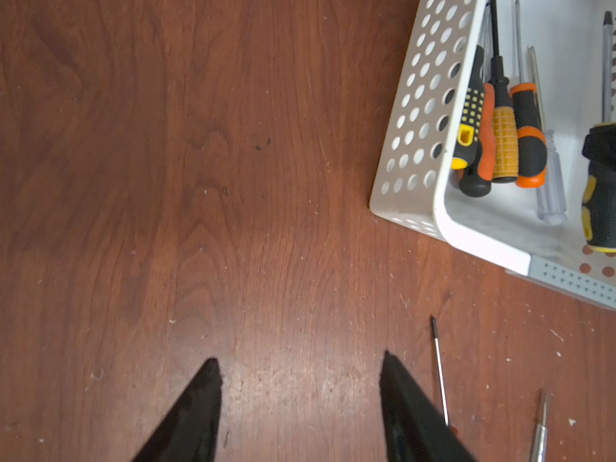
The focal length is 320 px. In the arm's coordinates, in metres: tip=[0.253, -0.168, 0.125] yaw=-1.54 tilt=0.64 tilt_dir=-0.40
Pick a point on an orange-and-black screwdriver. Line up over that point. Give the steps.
Orange-and-black screwdriver: at (531, 140)
Spot straight below the gripper: (246, 290)
Error right in the image ~ 0.218 m
Error up in the image ~ 0.098 m
Image right, in the arm's axes = (cos(yaw), sin(yaw)) = (cos(-1.54), sin(-1.54)) = (0.031, -1.000)
Image up, in the arm's axes = (-sin(yaw), cos(yaw)) = (1.000, 0.031)
Move = error right * image right + error up * image up = 0.218 * (0.031, -1.000) + 0.098 * (1.000, 0.031) = (0.105, -0.215) m
Goal = tip + move = (0.253, -0.168) + (0.105, -0.215) = (0.358, -0.383) m
Length of the move = sqrt(0.105**2 + (-0.215)**2) = 0.239 m
Lined up before moving (within 0.02 m)? 0.239 >= 0.02, so no
